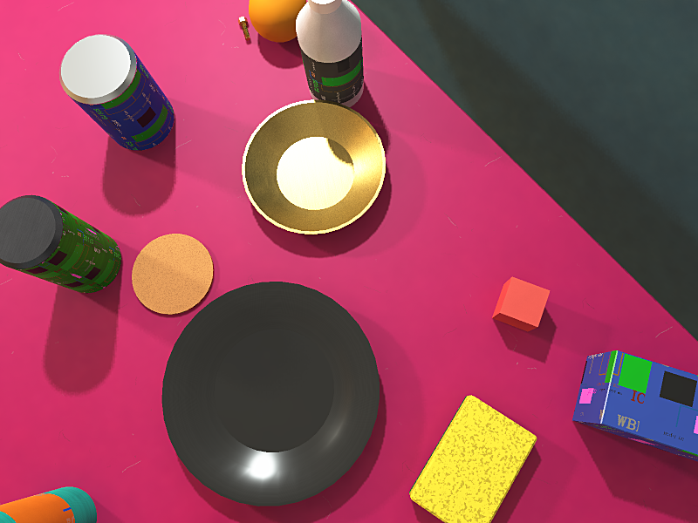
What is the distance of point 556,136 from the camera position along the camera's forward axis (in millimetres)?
917

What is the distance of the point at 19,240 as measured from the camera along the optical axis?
0.479m

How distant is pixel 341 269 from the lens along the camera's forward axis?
0.584 meters

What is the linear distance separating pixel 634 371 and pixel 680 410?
46 millimetres

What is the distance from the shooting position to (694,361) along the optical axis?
54.6cm

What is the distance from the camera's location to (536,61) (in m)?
0.828

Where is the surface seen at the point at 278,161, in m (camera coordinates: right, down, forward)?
(-0.076, -0.108, 0.611)

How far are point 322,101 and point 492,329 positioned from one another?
0.295 meters

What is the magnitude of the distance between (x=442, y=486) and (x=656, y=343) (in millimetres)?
251

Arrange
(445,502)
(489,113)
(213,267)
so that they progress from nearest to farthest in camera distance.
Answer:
(445,502) → (213,267) → (489,113)

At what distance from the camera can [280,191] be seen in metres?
0.603

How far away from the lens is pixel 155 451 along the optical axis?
551 mm

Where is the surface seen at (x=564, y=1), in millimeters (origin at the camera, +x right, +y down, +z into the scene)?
(267, -322, 701)

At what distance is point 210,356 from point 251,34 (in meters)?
0.370

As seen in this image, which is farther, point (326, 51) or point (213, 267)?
point (213, 267)

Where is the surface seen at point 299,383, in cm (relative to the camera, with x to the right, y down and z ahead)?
(-4.8, 12.0, 55.5)

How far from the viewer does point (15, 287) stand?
598 mm

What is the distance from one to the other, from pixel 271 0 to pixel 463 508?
21.04 inches

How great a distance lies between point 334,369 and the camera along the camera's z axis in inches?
21.88

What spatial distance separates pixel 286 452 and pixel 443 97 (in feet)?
1.336

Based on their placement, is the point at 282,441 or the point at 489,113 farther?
the point at 489,113

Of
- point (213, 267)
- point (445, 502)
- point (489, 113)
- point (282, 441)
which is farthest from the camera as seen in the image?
point (489, 113)
